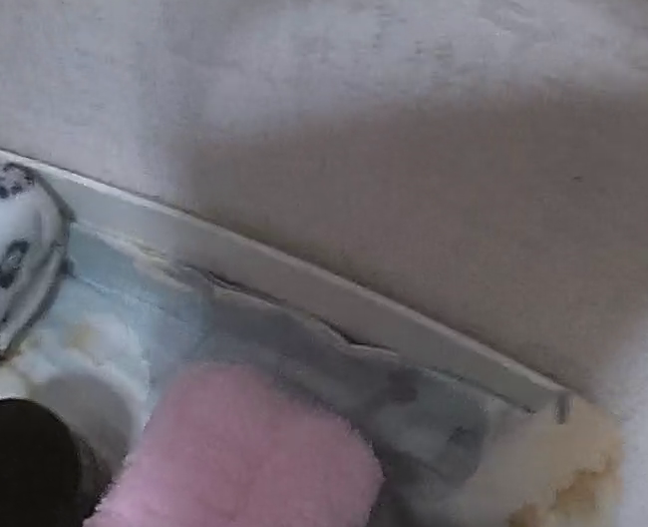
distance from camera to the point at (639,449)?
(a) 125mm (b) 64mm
a
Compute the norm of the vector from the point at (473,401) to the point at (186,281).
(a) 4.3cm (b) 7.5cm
b
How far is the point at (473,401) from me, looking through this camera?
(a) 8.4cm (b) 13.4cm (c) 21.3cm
b
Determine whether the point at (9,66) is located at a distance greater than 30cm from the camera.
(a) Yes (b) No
b
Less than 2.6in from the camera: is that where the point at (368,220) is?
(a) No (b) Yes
a
